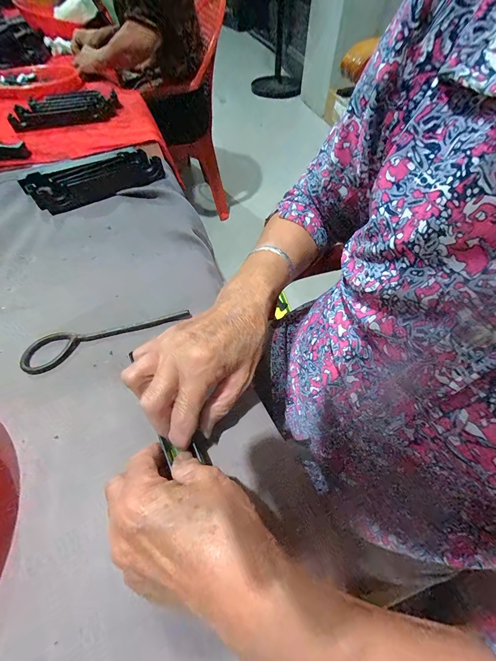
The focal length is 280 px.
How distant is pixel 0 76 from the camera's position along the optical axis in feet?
2.486

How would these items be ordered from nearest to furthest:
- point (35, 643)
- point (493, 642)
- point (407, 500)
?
point (493, 642) < point (35, 643) < point (407, 500)

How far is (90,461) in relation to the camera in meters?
0.241

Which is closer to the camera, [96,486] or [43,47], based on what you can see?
[96,486]

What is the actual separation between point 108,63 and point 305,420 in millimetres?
1064

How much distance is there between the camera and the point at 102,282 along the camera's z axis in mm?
371

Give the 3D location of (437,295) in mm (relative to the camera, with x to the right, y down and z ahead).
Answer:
(113, -21, 169)

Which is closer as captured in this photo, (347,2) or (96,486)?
(96,486)

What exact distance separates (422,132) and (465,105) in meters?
0.022

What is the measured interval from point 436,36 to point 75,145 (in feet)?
2.058

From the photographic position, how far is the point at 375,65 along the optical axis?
0.704 ft

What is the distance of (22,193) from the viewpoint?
463 mm

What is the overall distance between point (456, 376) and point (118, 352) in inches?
11.59

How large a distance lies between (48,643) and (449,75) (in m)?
0.416

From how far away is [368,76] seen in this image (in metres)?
0.222

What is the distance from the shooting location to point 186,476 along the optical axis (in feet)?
0.633

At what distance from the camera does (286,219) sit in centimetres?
32.2

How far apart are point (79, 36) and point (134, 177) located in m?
0.861

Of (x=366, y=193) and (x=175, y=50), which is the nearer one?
(x=366, y=193)

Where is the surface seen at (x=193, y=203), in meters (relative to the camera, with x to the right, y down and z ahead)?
(-0.278, -0.651, 1.444)

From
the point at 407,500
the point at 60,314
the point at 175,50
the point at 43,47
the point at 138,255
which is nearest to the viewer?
the point at 407,500

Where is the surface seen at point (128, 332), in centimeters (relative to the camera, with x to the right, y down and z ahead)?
(-13.3, 0.2, 31.4)

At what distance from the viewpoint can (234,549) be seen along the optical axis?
0.134 meters
